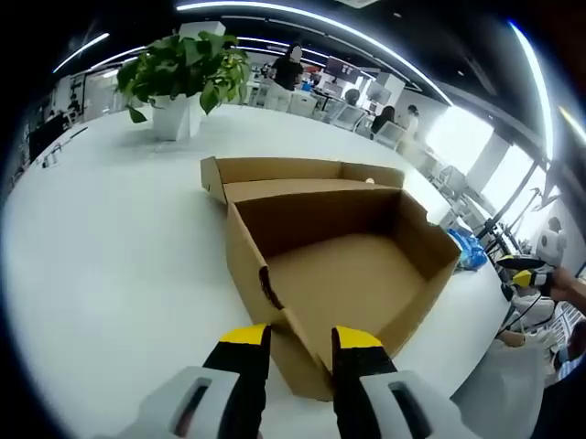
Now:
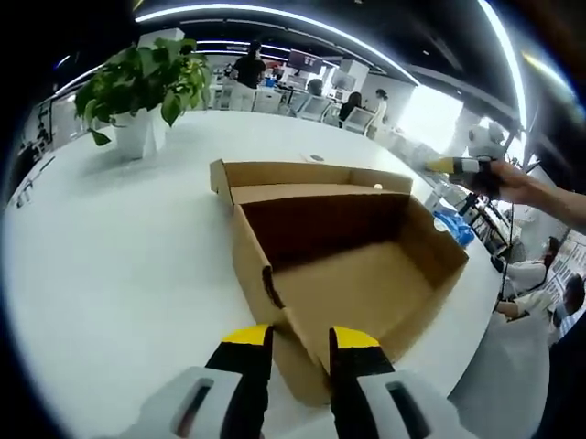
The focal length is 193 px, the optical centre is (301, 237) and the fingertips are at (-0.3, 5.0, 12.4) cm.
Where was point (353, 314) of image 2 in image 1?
[351, 305]
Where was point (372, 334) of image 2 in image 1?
[372, 333]
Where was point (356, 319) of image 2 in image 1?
[352, 313]
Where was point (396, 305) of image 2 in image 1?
[389, 299]
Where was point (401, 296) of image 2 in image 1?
[395, 291]
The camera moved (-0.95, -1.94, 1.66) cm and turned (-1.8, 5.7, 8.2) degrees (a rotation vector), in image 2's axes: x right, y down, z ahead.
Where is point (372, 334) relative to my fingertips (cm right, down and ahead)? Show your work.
In image 1: (372, 333)
Lens distortion: too large to triangulate
Estimated depth ≈ 17.4 cm
Right of the camera ≈ 7.4 cm
Down from the camera ≈ 10.1 cm
Offset = (right, down, depth) - fingertips = (7.4, 10.1, 17.4) - (-0.3, 5.0, 12.4) = (7.7, 5.1, 5.0) cm
Would closing now pinch that exact spot? no
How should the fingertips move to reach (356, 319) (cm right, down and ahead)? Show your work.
In image 1: (352, 313)
Lens distortion: too large to triangulate
Estimated depth ≈ 18.5 cm
Right of the camera ≈ 5.8 cm
Down from the camera ≈ 8.6 cm
Offset = (right, down, depth) - fingertips = (5.8, 8.6, 18.5) - (-0.3, 5.0, 12.4) = (6.1, 3.6, 6.1) cm
Would closing now pinch that exact spot? no
